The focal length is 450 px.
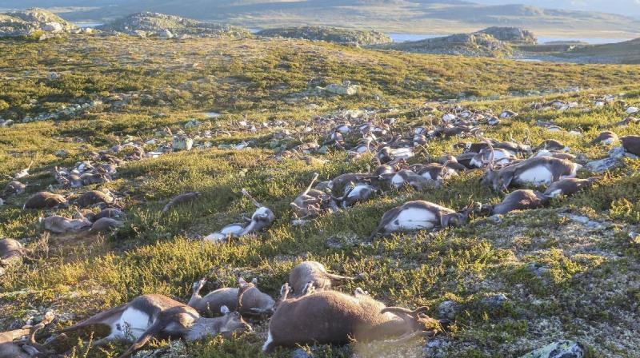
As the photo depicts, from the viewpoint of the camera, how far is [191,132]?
21.2 m

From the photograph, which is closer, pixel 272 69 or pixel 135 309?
pixel 135 309

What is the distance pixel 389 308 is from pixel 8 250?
6877mm

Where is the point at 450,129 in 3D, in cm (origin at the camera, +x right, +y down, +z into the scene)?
(404, -155, 1394)

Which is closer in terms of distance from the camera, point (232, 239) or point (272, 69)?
point (232, 239)

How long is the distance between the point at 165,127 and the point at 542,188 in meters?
18.5

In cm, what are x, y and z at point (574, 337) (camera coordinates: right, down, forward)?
(212, 132, 375)

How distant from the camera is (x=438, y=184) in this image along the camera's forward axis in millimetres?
8492

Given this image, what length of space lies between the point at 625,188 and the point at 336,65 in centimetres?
3459

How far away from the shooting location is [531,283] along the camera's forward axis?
4.56m

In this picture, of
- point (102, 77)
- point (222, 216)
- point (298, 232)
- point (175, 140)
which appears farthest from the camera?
point (102, 77)

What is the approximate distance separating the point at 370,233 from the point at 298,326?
2998 mm

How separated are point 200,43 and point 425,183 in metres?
47.4

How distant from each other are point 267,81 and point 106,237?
85.6 feet

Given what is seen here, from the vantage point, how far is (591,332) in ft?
12.5

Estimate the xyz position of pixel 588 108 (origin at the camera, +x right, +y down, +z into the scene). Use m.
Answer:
(9.80, -2.59, 16.47)

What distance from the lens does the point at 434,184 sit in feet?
28.0

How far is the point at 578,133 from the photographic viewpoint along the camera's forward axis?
12.2 metres

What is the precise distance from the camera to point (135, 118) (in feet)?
79.6

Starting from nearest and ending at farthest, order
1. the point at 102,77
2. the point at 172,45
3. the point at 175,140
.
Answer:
the point at 175,140 → the point at 102,77 → the point at 172,45

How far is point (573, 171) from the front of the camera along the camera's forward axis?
7605mm

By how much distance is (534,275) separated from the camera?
4.68 m

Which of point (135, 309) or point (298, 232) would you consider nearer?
point (135, 309)
